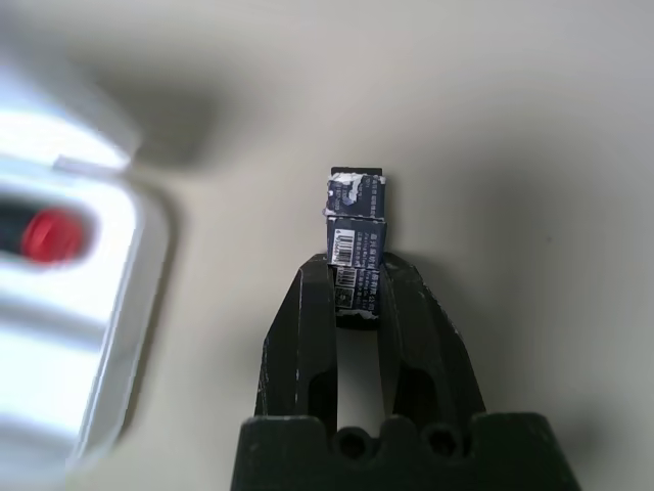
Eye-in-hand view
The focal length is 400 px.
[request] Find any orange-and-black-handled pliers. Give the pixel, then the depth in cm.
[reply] The camera can't see the orange-and-black-handled pliers from here.
[request] What is the true 3D distance from the spot at pixel (x=574, y=348) to the spot at pixel (x=157, y=109) (cm)? Round it.
[reply] Around 15 cm.
[request] Give the pixel coordinates of a barcode label.
[reply] (x=357, y=227)
